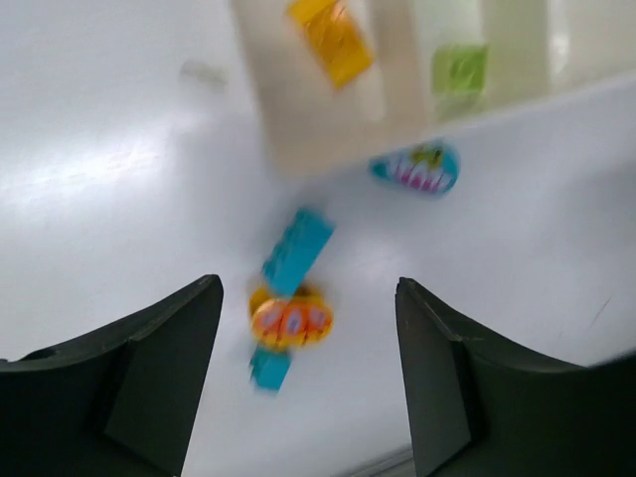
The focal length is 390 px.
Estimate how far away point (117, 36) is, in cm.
23.9
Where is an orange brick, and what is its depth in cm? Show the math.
Location: (331, 40)
Opposite edges: (310, 48), (354, 21)
Size in the image = √((354 − 310)² + (48 − 21)²) = 52 px
Actual size ≈ 3.2 cm
Distance from the camera = focal length × actual size ÷ size in the image = 390 × 3.2 ÷ 52 = 24.0 cm
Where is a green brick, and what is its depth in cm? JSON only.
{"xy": [459, 72], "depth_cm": 27.6}
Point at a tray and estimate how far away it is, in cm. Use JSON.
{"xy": [318, 129], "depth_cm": 28.4}
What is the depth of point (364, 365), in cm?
35.8
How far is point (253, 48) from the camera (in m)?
0.259
